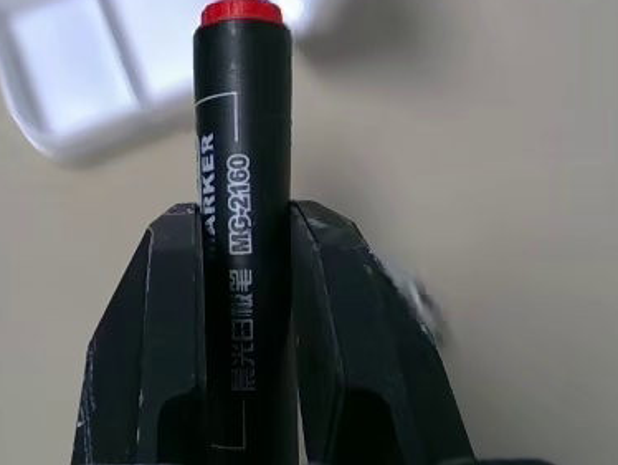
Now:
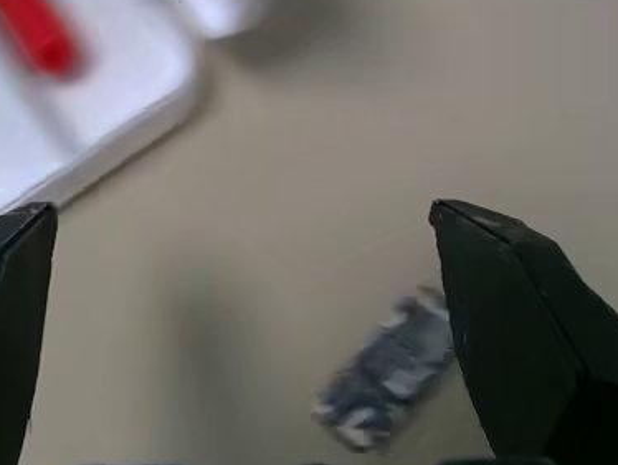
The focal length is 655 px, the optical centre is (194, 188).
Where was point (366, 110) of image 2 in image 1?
[408, 119]
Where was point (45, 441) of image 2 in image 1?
[67, 336]
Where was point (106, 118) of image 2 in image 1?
[178, 77]
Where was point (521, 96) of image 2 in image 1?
[554, 137]
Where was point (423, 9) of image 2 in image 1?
[484, 40]
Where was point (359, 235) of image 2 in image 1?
[375, 227]
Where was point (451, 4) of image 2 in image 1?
[511, 40]
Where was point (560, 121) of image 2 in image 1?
[585, 167]
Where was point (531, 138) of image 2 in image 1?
[553, 176]
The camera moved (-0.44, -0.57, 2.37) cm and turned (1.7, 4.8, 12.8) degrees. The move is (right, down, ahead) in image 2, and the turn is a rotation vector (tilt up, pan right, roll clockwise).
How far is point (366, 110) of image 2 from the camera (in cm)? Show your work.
Same point in image 1: (408, 119)
Lens distortion: small
Without the rotation = (408, 119) rotated by (-1.7, -4.8, -12.8) degrees = (331, 101)
Shift in x = 331 - 366 = -35 px
Pixels from centre = 331 - 194 = 137 px
Depth = (focal length · move right - pixels from centre · move ahead) / shift = (655 · (-0.44) - 137 · 2.37) / (-35) = (-288.2 - 324.69) / (-35) = -612.89 / (-35) = 17.5 cm
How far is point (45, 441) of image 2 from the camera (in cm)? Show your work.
Same point in image 1: (67, 336)
Lens distortion: small
Without the rotation = (67, 336) rotated by (-1.7, -4.8, -12.8) degrees = (48, 391)
Shift in y = 391 - 441 = -50 px
Pixels from centre = 391 - 188 = 203 px
Depth = (focal length · move down - pixels from centre · move ahead) / shift = (655 · (-0.57) - 203 · 2.37) / (-50) = (-373.35 - 481.11) / (-50) = -854.46 / (-50) = 17.1 cm
